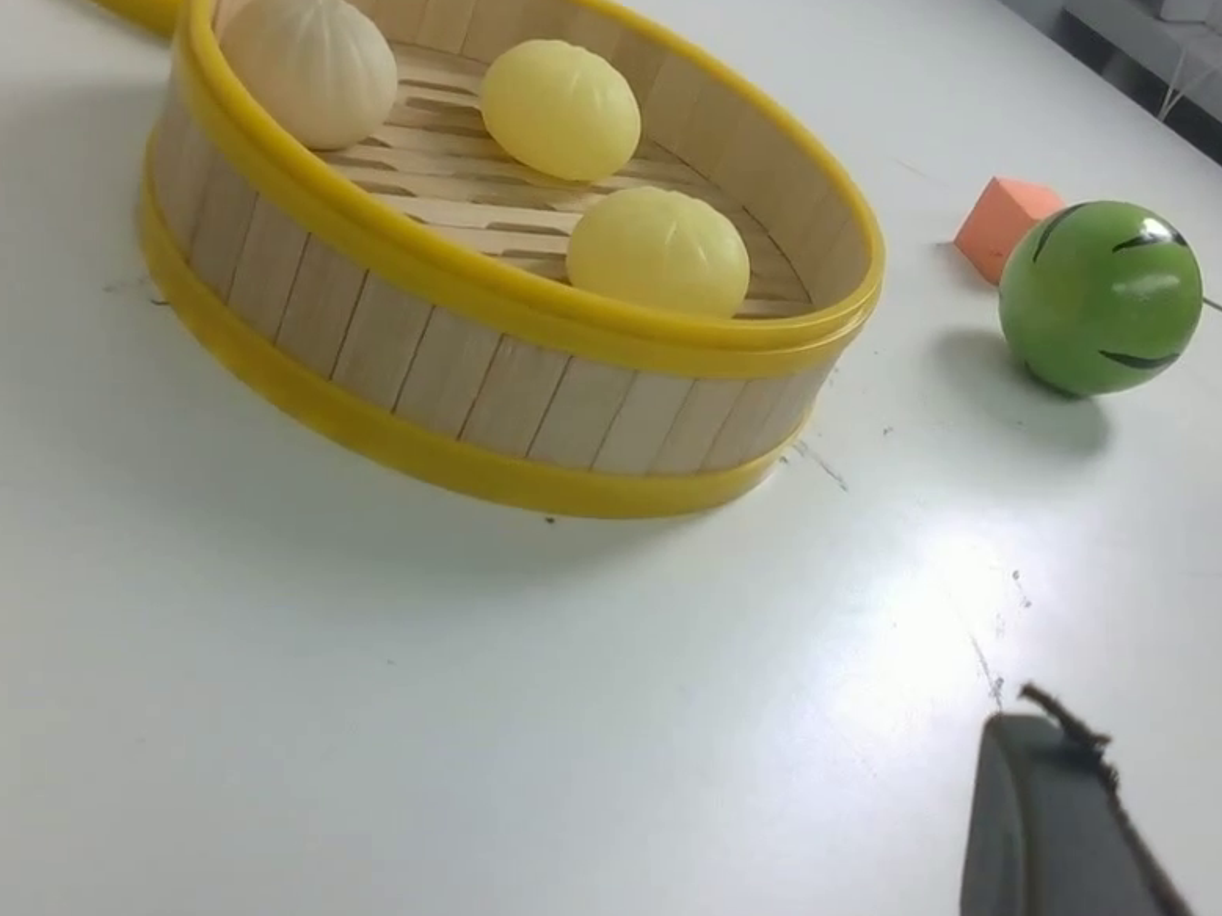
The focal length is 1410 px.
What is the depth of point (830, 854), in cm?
33.5
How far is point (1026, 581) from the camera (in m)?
0.467
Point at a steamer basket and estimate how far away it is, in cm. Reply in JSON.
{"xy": [361, 262], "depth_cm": 34.9}
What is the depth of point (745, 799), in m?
0.337
